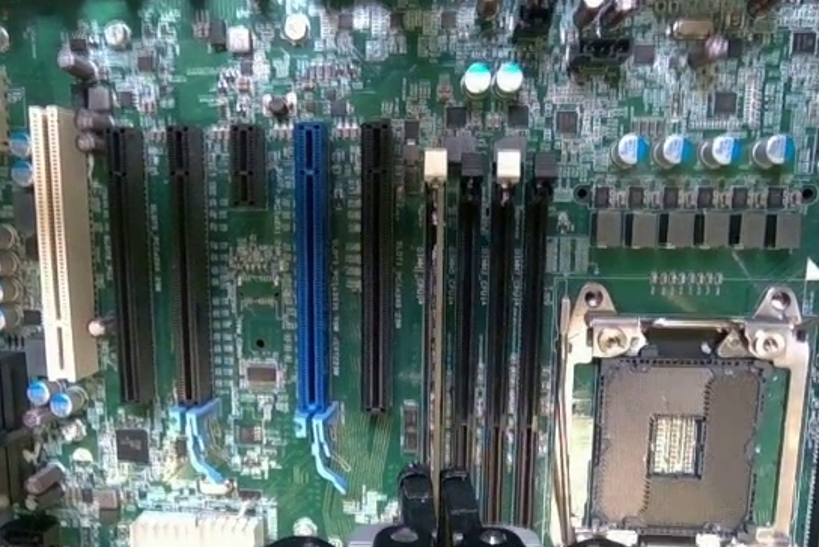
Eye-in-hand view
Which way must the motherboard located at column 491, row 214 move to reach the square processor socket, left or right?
Right
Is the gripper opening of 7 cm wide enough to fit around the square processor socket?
Yes
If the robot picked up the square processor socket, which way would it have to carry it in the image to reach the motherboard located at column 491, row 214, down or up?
Up
